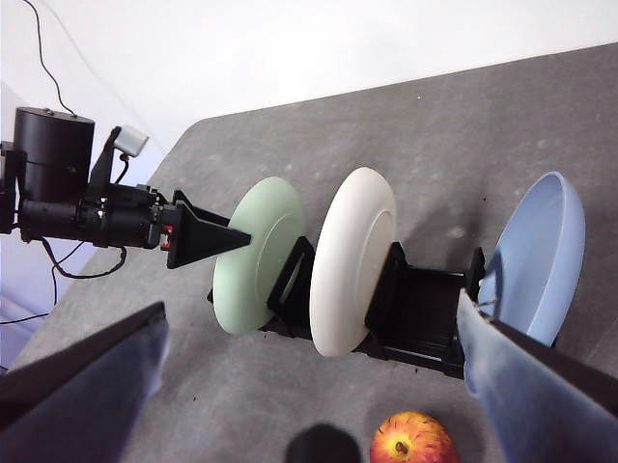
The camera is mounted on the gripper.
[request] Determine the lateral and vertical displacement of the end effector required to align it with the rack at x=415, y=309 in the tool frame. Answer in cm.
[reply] Right by 11.6 cm; down by 19.7 cm.
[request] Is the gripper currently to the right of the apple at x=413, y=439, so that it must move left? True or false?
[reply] False.
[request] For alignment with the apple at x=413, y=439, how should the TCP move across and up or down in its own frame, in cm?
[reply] Right by 8.2 cm; down by 22.3 cm.
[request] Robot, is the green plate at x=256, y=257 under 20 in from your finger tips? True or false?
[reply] True.
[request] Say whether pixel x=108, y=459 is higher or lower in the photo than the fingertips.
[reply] Lower.
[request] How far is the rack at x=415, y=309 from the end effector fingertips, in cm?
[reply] 39.7 cm.
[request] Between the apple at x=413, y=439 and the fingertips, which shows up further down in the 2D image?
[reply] The apple at x=413, y=439.
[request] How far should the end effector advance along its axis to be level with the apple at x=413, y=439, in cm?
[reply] 16.2 cm.
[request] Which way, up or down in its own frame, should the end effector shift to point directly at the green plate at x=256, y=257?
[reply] Down.
